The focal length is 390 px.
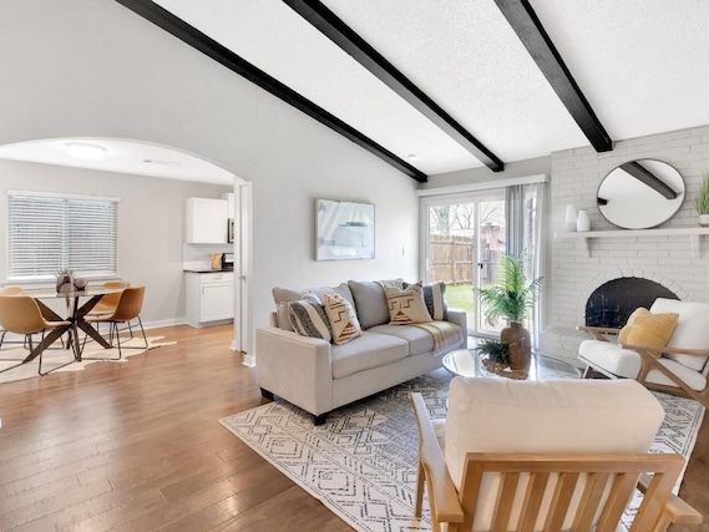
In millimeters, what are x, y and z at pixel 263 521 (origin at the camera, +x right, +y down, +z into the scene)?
(-428, 1199, 1826)

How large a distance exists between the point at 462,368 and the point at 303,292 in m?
1.46

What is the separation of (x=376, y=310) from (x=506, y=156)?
8.80 feet

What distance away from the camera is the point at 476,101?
12.4ft

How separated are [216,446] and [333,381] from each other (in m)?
0.87

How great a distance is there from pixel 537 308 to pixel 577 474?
400 cm

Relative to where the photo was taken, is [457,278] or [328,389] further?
[457,278]

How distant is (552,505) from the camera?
108 centimetres

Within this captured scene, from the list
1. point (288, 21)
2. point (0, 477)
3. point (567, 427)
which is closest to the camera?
point (567, 427)

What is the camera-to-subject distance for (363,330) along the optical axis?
12.2 feet

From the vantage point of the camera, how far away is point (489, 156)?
4.85 m

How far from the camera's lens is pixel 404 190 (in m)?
5.89

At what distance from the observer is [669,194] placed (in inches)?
150

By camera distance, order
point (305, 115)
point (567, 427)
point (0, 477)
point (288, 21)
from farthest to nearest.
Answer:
point (305, 115)
point (288, 21)
point (0, 477)
point (567, 427)

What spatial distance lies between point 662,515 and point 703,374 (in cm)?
291

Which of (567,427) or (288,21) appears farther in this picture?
(288,21)

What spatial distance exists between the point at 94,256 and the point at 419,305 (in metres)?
4.76

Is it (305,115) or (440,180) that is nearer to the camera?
(305,115)

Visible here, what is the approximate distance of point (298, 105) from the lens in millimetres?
4388

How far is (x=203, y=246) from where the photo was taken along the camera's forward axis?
6642 millimetres

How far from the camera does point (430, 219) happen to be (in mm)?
6081

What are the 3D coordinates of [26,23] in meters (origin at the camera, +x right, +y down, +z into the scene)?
(-2.37, -1.76, 2.78)

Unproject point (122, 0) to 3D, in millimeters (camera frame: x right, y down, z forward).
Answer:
(-1897, -2172, 3162)
